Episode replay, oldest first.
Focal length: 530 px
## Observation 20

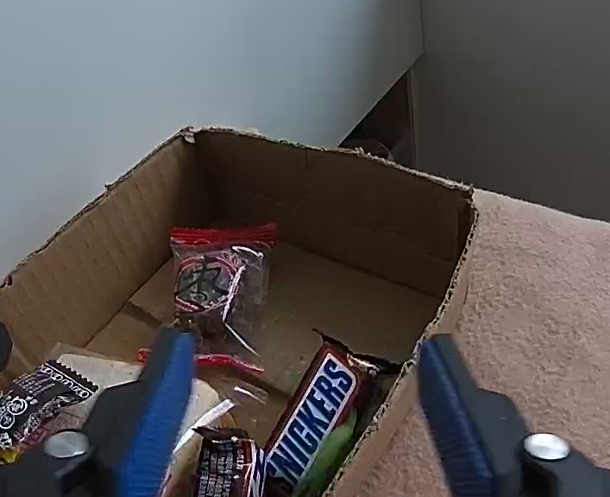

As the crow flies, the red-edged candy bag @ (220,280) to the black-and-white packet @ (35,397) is 9.5 cm.
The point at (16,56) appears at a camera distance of 24.6 cm.
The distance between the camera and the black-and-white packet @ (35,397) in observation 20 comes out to 17.3 cm.
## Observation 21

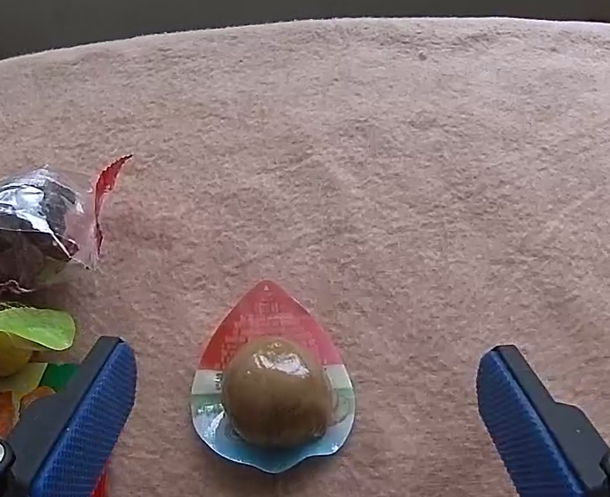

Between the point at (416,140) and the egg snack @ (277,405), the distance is 10.5 cm.
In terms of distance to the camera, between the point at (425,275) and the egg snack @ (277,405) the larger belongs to the point at (425,275).
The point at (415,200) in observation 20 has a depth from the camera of 22.2 cm.
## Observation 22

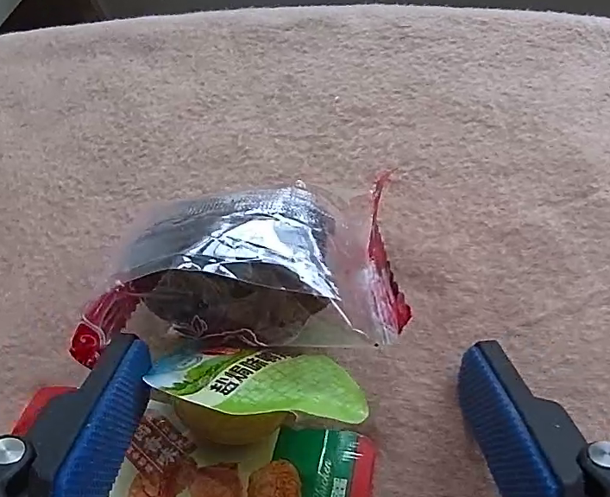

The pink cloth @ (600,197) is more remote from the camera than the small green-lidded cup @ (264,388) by 2.8 cm.
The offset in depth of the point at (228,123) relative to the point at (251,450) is 6.0 cm.
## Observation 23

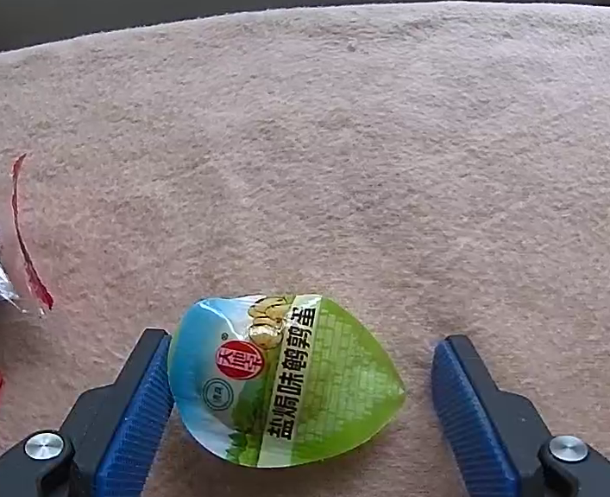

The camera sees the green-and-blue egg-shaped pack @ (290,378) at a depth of 10.6 cm.
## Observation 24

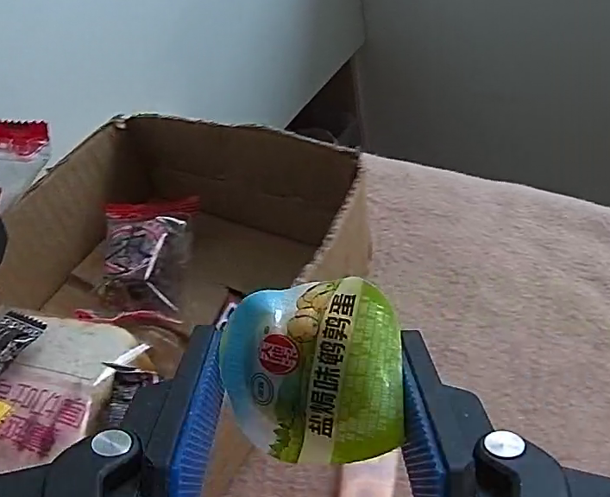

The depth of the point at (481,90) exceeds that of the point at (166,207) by 41.2 cm.
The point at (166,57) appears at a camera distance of 41.4 cm.
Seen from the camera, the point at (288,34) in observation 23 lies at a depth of 19.6 cm.
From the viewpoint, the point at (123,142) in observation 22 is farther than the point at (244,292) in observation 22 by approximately 7.0 cm.
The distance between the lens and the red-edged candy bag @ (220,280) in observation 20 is 23.1 cm.
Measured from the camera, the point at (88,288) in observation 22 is 15.3 cm away.
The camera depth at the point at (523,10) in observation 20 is 57.7 cm.
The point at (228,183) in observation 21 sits 17.2 cm from the camera.
